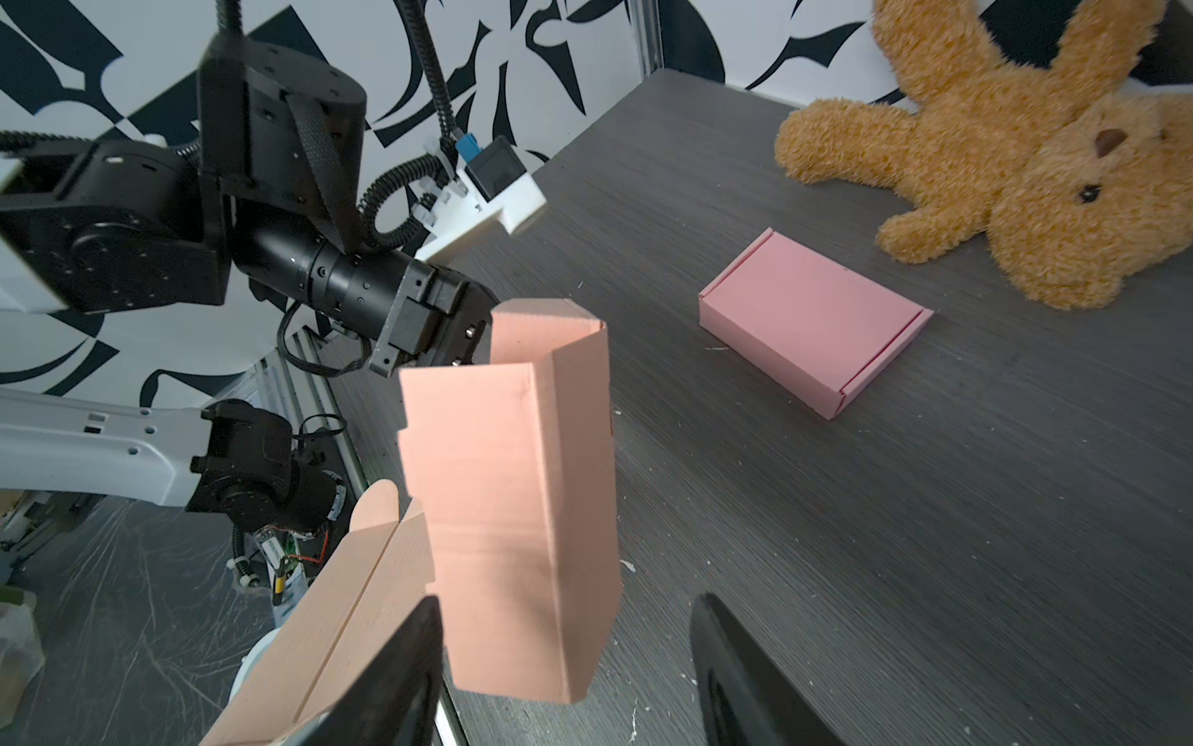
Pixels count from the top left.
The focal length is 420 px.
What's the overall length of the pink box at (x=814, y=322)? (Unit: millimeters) 157 millimeters
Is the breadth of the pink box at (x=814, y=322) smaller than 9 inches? yep
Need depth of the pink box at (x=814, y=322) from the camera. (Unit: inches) 14.1 inches
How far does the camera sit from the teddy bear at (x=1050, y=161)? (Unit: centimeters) 30.9 centimeters
